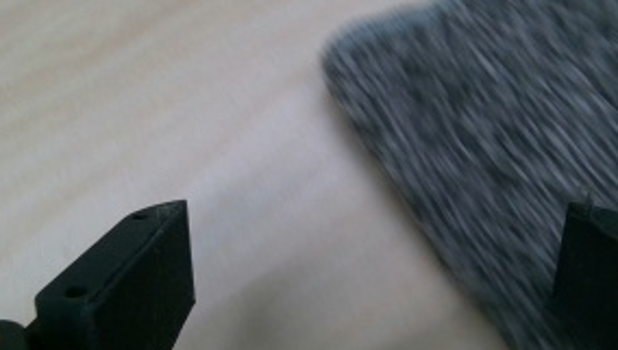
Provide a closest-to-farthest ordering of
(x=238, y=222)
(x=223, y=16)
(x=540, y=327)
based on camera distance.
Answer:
(x=540, y=327) < (x=238, y=222) < (x=223, y=16)

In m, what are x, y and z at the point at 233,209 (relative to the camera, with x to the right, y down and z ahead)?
(-0.020, 0.009, 0.128)

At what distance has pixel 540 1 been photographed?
0.131 meters

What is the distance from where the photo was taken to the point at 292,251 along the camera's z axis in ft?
0.400

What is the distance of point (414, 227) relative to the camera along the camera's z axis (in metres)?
0.121

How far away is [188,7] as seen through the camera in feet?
0.506

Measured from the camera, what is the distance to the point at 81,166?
0.452ft

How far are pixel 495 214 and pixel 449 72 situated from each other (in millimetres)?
41

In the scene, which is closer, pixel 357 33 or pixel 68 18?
pixel 357 33

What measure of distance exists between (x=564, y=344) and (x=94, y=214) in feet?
0.402

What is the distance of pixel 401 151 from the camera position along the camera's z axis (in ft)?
0.399

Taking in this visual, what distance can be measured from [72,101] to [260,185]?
0.065 metres

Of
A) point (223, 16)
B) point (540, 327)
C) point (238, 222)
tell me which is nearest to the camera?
point (540, 327)

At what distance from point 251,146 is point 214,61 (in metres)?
0.031

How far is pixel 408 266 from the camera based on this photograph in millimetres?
117

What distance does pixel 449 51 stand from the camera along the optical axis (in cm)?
13.1

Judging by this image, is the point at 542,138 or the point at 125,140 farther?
the point at 125,140

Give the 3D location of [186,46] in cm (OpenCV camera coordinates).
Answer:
(-3.7, -3.9, 14.9)

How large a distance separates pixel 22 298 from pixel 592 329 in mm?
134

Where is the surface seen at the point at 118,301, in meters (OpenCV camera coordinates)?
(-0.028, 0.018, 0.069)

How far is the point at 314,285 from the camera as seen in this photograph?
11.8 centimetres

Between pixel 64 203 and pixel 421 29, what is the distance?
11.0cm

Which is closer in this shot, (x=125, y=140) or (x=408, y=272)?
(x=408, y=272)
